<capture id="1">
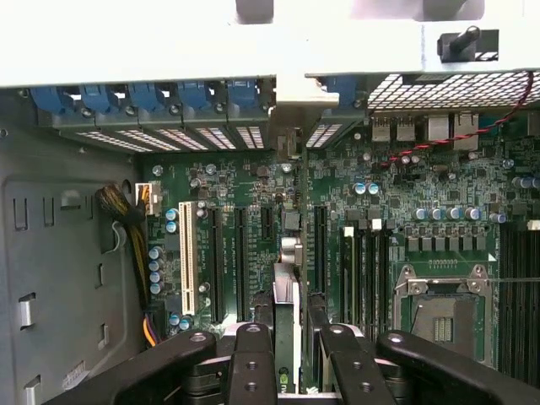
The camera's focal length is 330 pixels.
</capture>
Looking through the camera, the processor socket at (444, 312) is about 25.6 cm away.
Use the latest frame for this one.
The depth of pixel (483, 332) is 25.9 cm.
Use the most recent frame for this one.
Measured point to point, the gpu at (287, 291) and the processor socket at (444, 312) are 17.8 cm apart.
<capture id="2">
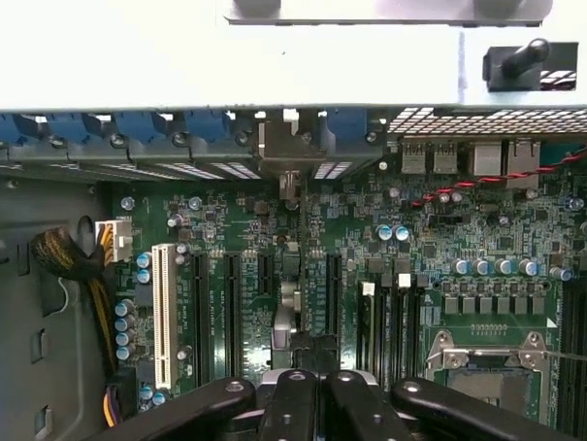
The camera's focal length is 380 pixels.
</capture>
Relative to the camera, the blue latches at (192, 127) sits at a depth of 11.2 cm.
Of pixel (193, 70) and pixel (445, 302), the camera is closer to pixel (193, 70).
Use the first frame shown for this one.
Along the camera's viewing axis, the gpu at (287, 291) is 14.3 cm out.
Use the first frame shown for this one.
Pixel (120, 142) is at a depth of 19.5 cm.
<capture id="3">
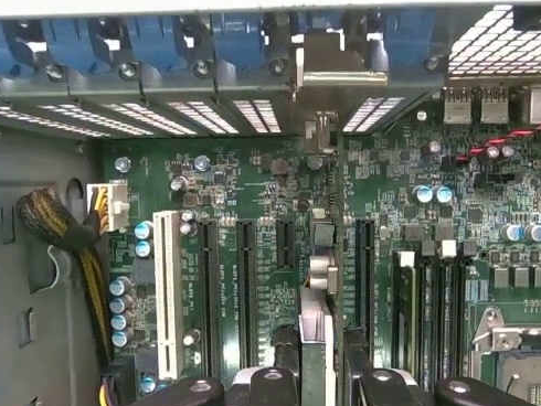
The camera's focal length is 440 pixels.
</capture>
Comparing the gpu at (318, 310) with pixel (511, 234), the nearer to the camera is the gpu at (318, 310).
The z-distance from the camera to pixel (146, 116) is 16.0 cm.
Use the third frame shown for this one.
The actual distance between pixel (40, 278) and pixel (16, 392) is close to 4.5 cm.
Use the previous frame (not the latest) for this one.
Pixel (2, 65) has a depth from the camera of 8.1 cm.
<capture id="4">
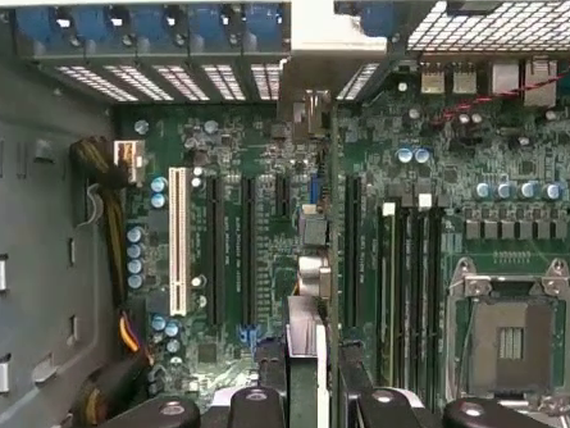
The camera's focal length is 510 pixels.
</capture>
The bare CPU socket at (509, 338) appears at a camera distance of 30.1 cm.
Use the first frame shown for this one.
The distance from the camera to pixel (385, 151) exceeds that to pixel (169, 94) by 10.9 cm.
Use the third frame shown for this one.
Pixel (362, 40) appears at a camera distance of 11.2 cm.
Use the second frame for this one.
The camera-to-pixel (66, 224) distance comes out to 19.9 cm.
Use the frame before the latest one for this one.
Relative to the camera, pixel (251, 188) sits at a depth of 22.8 cm.
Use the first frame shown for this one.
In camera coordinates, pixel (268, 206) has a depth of 25.8 cm.
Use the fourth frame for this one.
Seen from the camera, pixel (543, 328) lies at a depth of 29.9 cm.
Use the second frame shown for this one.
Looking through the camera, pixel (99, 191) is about 22.9 cm away.
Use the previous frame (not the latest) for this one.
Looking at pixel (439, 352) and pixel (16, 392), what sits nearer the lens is pixel (16, 392).
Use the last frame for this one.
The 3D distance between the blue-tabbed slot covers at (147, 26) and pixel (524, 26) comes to 15.9 cm.
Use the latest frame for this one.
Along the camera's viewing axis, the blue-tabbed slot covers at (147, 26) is 17.9 cm out.
